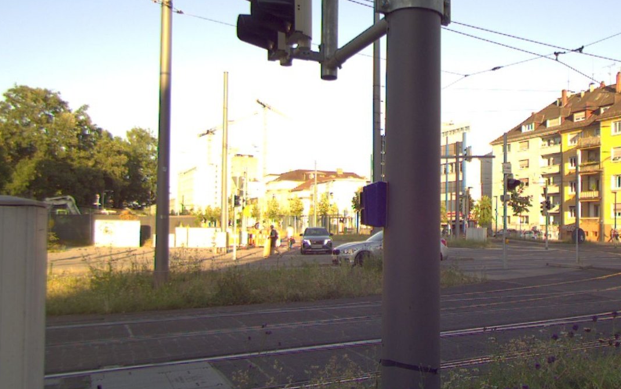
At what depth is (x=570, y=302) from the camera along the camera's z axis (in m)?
9.66

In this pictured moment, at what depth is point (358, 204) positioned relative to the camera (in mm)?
2543

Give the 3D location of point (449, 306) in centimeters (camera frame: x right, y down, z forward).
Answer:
(236, 184, 947)

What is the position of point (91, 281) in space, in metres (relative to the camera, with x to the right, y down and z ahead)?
(-4.08, 1.61, 11.65)

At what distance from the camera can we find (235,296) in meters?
10.8

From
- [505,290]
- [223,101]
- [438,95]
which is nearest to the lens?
[438,95]

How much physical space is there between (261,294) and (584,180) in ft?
236

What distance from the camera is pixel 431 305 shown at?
984cm

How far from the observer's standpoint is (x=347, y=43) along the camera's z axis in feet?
10.7

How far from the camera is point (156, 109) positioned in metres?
12.7

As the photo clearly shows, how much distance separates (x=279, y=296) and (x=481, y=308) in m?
3.86

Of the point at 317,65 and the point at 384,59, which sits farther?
the point at 317,65

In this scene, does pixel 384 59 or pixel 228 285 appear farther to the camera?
pixel 228 285

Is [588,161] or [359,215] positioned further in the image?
[588,161]

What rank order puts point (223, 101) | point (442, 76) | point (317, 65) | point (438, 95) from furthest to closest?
point (223, 101) → point (317, 65) → point (438, 95) → point (442, 76)

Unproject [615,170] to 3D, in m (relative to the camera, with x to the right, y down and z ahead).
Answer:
(37.04, -2.87, 64.83)

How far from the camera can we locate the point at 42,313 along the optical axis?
9.48 m

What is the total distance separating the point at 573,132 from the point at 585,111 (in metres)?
3.19

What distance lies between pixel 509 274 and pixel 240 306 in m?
7.96

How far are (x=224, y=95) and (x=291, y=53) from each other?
33.7 m

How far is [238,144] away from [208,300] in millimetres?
26850

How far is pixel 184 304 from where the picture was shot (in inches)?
398

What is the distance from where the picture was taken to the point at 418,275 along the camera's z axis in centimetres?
1459
